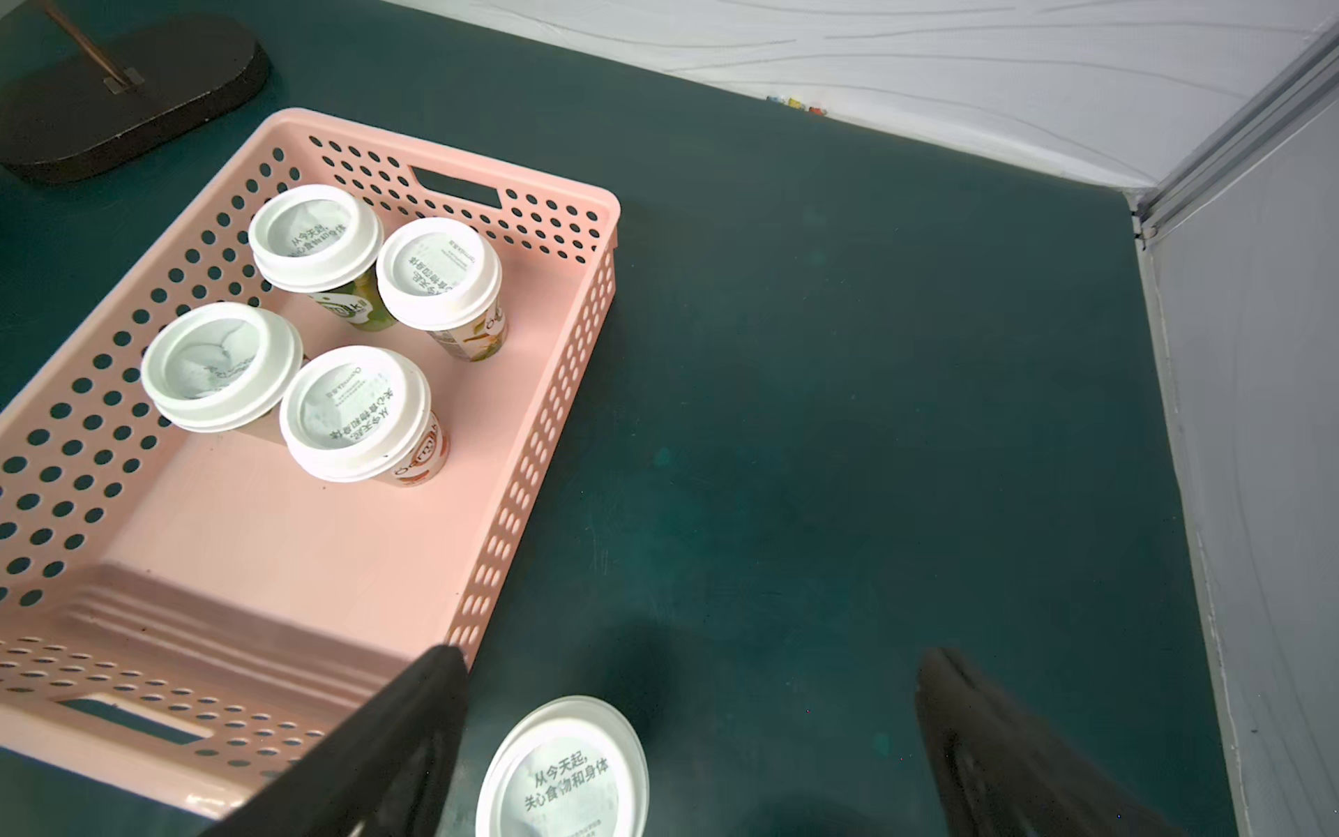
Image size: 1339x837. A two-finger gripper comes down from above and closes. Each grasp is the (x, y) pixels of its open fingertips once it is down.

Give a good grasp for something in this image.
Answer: [[319, 492], [437, 371]]

